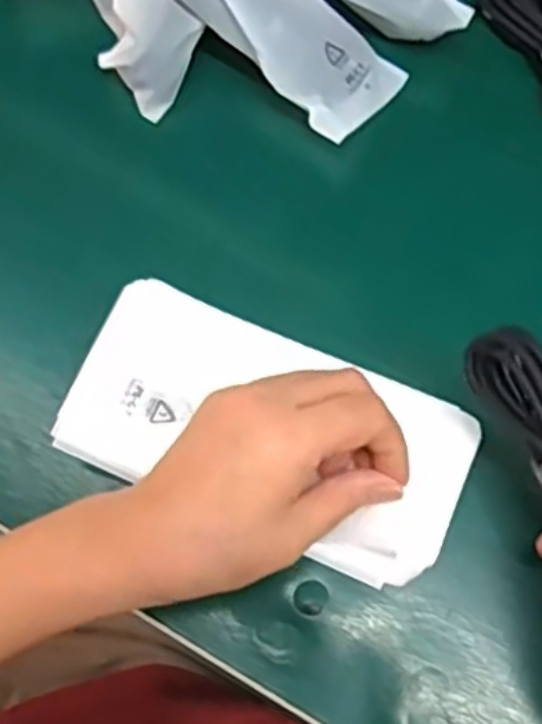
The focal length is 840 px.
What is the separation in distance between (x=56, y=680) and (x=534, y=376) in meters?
0.30

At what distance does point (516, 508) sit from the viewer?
382 millimetres

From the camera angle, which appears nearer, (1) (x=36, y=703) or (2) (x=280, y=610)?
(2) (x=280, y=610)

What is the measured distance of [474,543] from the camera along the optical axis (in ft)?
1.24

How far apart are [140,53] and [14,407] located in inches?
6.99

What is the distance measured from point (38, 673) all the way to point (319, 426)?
0.25 m

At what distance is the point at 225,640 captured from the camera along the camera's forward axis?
370 millimetres

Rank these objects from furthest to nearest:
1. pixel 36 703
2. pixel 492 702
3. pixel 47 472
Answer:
pixel 36 703 → pixel 47 472 → pixel 492 702

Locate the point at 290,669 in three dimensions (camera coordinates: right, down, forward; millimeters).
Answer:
(8, 138, 367)

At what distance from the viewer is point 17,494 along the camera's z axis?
1.295 feet

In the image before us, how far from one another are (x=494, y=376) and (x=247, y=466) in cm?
10.6

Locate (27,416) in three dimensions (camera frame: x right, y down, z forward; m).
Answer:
(-0.112, 0.027, 0.403)

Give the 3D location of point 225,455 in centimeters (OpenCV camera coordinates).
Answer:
(-1.7, 3.5, 31.0)

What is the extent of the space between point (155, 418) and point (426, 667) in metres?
0.17

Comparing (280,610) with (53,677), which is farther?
(53,677)

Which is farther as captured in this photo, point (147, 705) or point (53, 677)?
point (53, 677)

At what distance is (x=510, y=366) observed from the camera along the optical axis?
12.88 inches

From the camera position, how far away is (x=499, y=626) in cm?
36.7

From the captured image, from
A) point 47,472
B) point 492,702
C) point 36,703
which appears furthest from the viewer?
point 36,703

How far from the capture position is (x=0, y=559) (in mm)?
326

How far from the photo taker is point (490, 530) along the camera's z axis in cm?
38.0

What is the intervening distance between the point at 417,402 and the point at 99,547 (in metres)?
0.15

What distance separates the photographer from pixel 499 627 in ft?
1.20
